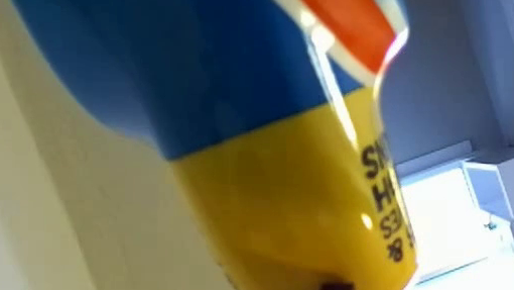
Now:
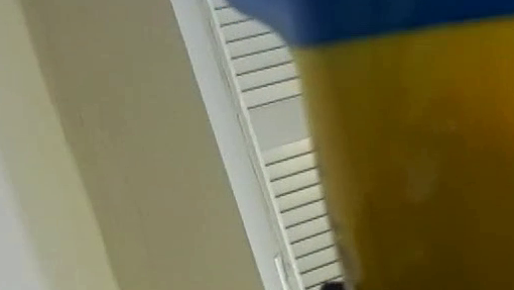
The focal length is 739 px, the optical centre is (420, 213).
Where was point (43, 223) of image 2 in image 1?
[23, 235]
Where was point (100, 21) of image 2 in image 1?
hidden
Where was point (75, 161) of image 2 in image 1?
[48, 173]
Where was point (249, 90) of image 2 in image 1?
hidden
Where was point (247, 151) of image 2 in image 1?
hidden
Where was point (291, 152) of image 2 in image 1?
hidden
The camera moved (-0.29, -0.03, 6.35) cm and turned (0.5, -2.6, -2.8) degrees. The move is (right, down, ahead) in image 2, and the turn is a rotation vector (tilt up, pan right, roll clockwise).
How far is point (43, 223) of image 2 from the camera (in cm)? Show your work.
In image 1: (23, 235)
Lens distortion: small
Without the rotation = (23, 235) rotated by (-0.5, 2.6, 2.8) degrees = (64, 223)
Parallax in x = 64 - 43 = 21 px
Pixels from centre = 64 - 420 = -356 px
Depth = (focal length × move right - pixels from centre × move ahead) / parallax = (739 × (-0.29) - (-356) × 6.35) / 21 = (-214.31 - (-2260.6)) / 21 = 2046.29 / 21 = 97.4 cm
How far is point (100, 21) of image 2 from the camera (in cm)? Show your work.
In image 1: hidden, so can't triangulate
Depth by eye ≈ 112.7 cm
